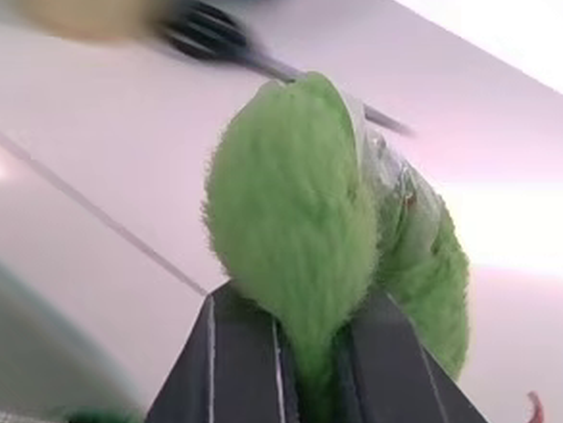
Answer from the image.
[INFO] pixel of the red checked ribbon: not found
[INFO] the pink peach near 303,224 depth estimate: not visible
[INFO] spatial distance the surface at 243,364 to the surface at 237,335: 0.4 centimeters
